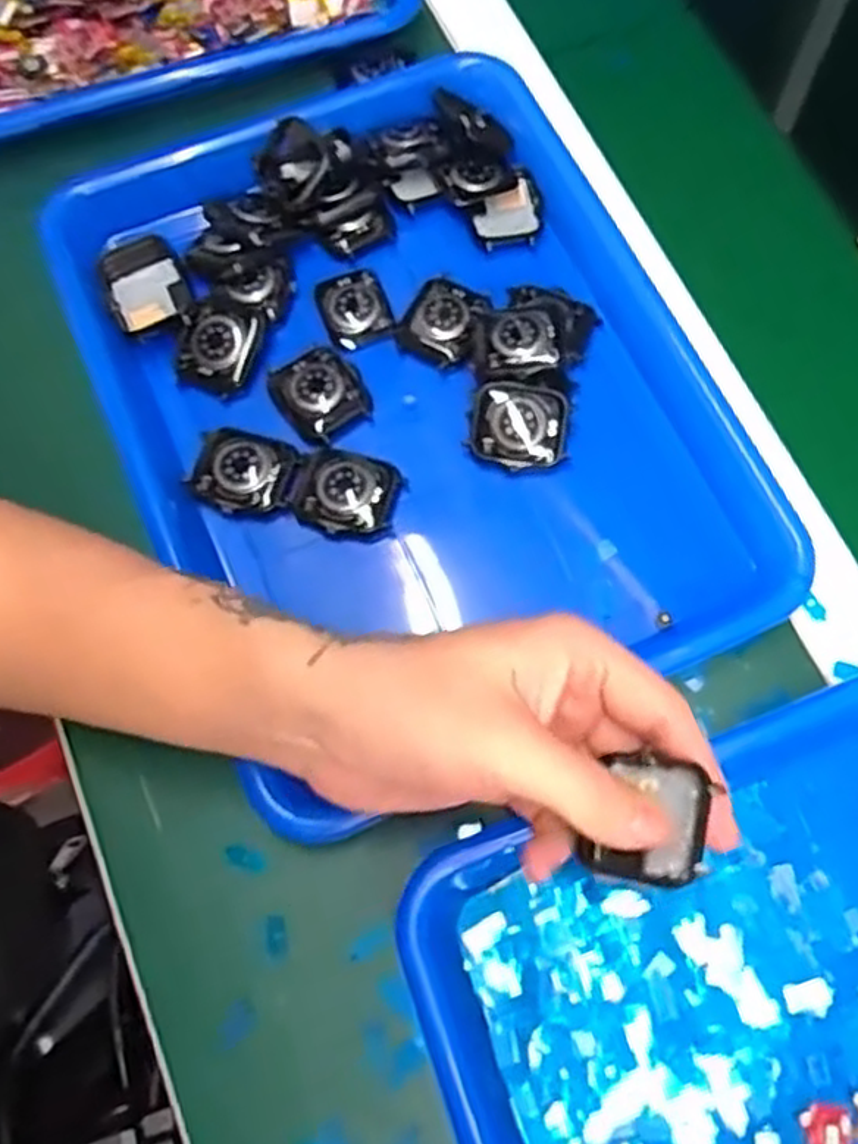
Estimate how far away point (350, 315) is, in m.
0.454
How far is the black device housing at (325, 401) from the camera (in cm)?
43.4
